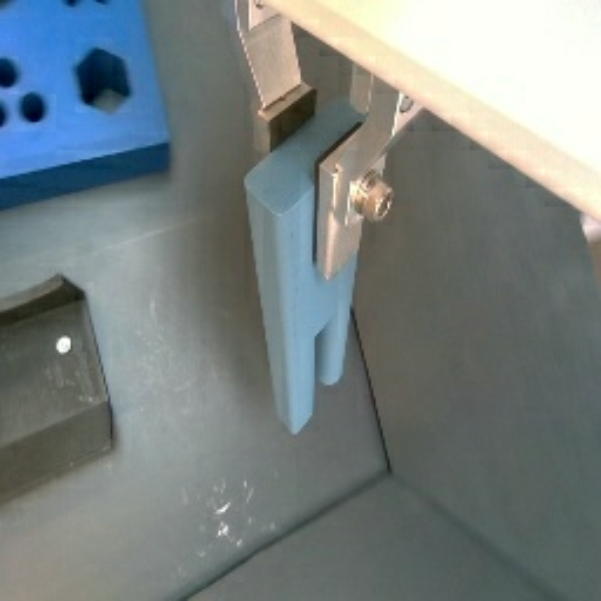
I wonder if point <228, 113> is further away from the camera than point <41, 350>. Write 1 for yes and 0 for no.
1
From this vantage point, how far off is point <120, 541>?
0.318m
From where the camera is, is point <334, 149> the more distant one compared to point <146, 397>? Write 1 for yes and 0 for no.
0
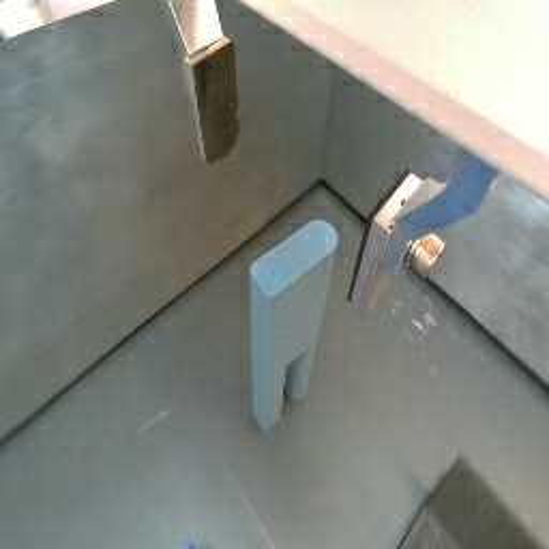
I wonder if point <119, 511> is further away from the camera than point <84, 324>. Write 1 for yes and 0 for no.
0
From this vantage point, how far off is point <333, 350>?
0.323m
